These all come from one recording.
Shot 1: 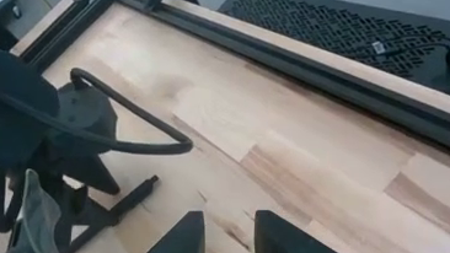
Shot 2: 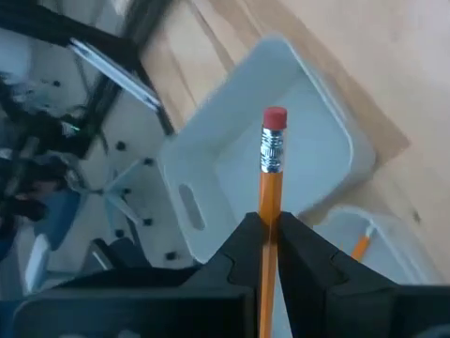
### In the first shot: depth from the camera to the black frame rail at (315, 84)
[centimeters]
37.7

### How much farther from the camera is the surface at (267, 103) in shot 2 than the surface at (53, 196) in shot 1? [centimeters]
4.6

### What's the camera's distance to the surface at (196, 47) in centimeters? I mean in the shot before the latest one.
50.7

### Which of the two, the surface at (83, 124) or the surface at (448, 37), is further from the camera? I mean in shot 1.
surface at (448, 37)

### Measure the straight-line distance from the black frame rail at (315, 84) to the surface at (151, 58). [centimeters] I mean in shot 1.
24.6

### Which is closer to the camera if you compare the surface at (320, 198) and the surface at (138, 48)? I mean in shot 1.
surface at (320, 198)

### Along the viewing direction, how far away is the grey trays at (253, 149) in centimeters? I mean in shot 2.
35.9

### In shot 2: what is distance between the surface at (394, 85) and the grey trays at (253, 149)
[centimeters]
16.0

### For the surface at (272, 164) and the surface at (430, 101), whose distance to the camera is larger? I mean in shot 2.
surface at (430, 101)

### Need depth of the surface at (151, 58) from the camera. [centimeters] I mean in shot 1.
53.6

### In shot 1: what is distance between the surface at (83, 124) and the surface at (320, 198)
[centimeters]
19.3

